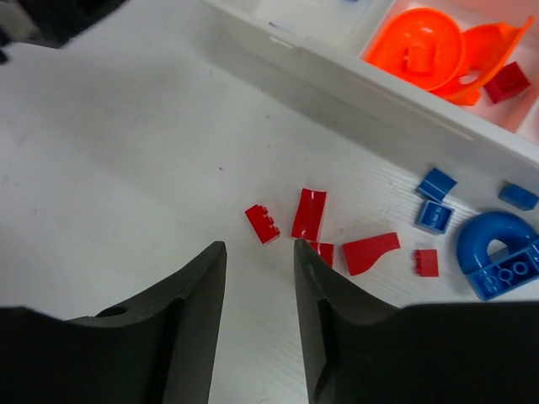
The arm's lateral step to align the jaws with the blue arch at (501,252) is 13.3 cm right.
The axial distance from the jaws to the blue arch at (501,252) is 1.4 cm.
